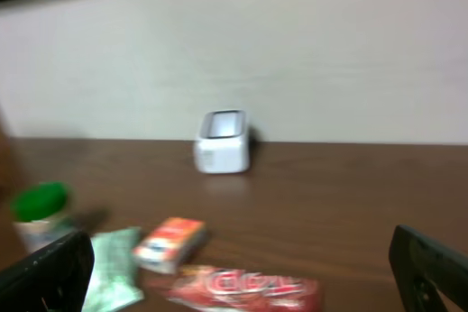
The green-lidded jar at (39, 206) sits 36.3 centimetres from the gripper's fingertips.
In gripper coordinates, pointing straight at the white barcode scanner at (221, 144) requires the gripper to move down.
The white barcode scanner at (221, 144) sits 42.0 centimetres from the gripper's fingertips.
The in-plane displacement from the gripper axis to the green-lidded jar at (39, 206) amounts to 24.8 centimetres to the left and 14.4 centimetres down.
